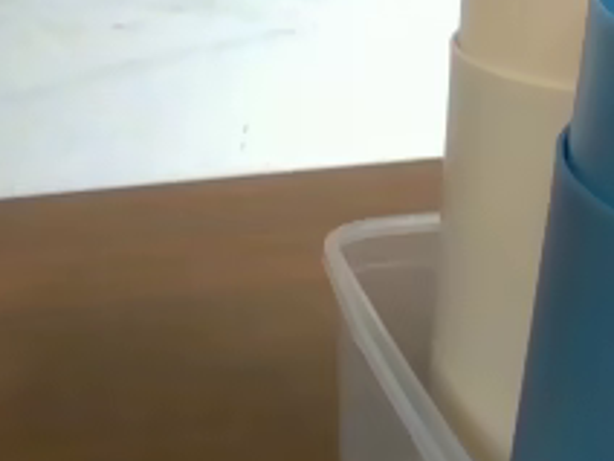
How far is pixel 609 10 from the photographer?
18.4 cm

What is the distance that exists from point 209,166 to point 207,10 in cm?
10.3

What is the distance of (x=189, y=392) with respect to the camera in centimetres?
41.8

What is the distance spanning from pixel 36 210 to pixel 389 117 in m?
0.242

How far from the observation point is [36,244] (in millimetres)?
545

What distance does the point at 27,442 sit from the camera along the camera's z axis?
37.9 cm

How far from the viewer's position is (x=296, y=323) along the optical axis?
473 mm

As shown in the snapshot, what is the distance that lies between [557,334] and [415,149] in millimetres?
472

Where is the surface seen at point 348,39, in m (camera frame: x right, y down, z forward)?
(0.022, -0.120, 0.629)

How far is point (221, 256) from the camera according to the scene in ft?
1.759

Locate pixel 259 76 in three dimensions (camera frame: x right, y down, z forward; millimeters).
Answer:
(-34, -98, 622)

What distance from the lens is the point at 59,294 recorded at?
1.614ft

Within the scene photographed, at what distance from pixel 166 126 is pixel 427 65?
173 millimetres

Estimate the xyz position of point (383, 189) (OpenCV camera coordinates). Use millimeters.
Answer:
(44, -24, 626)

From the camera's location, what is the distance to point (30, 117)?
0.590 m

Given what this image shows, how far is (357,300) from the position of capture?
1.007 ft

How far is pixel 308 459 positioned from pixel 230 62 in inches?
12.18
